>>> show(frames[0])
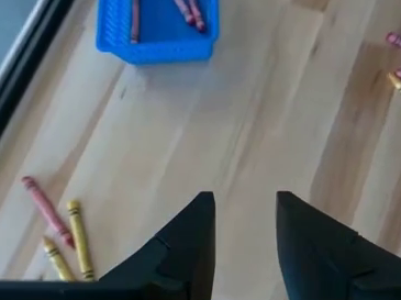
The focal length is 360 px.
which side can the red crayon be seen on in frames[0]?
left
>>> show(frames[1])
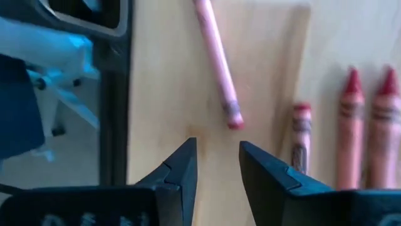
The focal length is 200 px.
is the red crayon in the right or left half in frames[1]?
right
